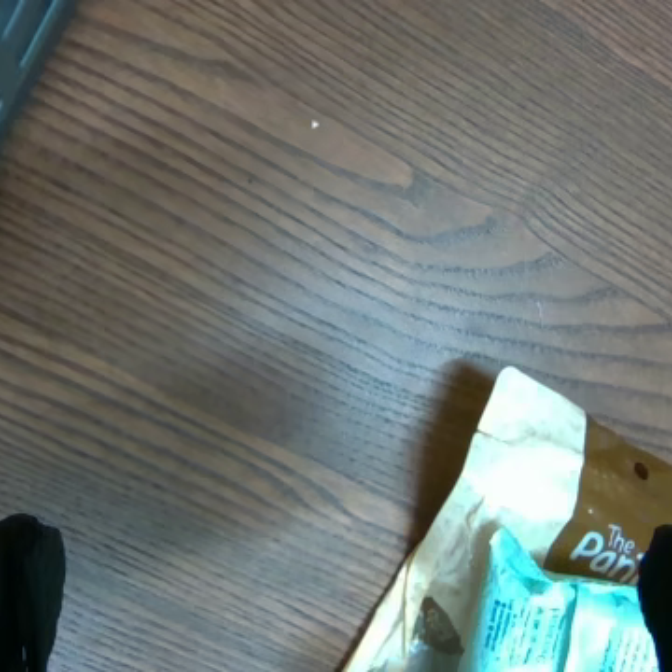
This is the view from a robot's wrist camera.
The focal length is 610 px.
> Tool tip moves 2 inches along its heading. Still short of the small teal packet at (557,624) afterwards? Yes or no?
yes
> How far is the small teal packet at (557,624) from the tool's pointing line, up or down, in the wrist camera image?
down by 4.4 inches
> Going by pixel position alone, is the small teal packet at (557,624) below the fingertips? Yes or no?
yes
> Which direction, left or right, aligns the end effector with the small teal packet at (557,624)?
right
